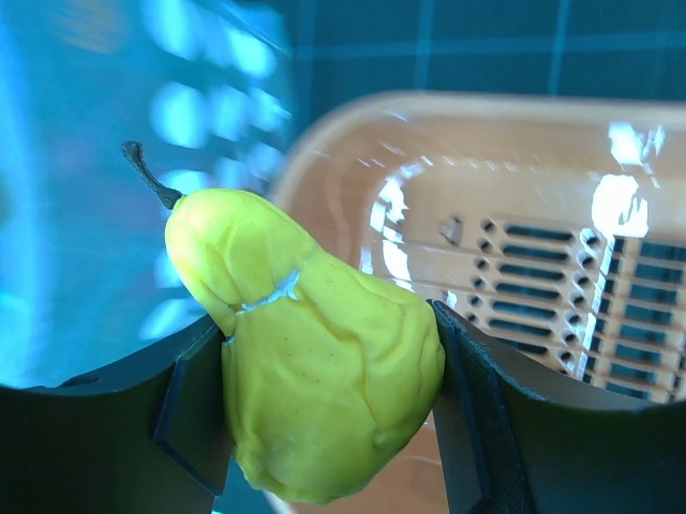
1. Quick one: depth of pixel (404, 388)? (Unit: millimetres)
99 mm from the camera.
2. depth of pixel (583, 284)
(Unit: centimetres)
Around 32.5 cm.
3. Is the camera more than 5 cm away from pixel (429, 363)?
Yes
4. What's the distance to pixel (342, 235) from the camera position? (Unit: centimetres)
Looks like 35.4 cm.
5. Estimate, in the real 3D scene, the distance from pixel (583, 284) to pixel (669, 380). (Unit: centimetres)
9.5 cm or so.
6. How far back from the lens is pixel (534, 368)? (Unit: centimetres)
8.5 cm.
